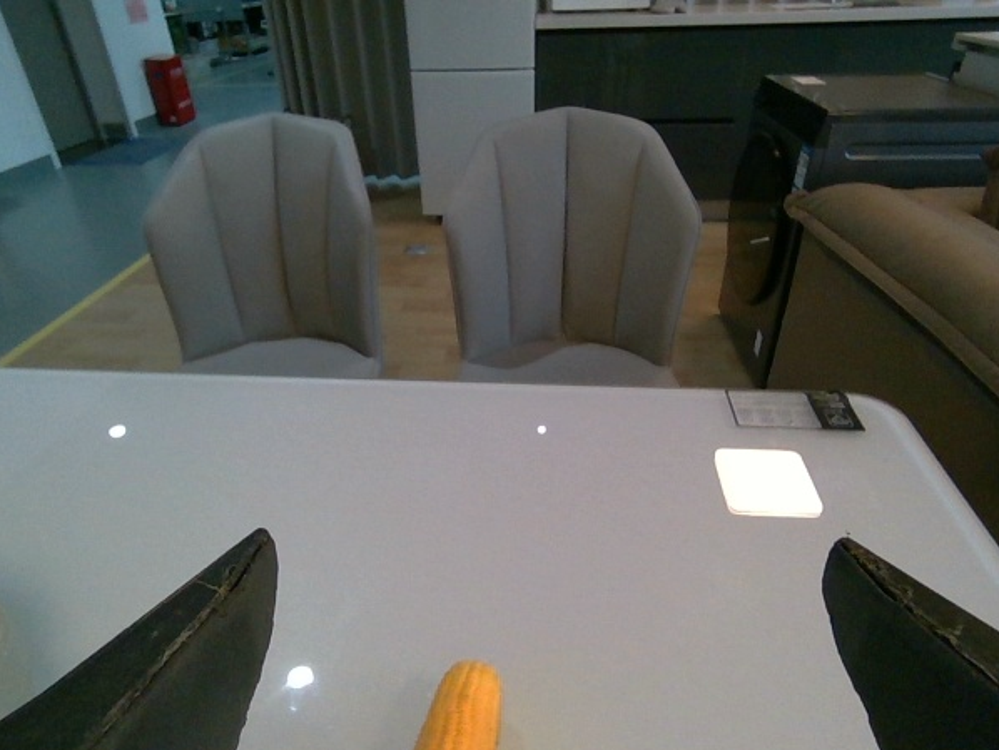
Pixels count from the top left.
To aim at the corn, where should the TCP go, across and up or down? Just 30 mm left and 276 mm down.
What is the remaining forward travel for the fingers to reach the corn? The corn is 150 mm ahead.
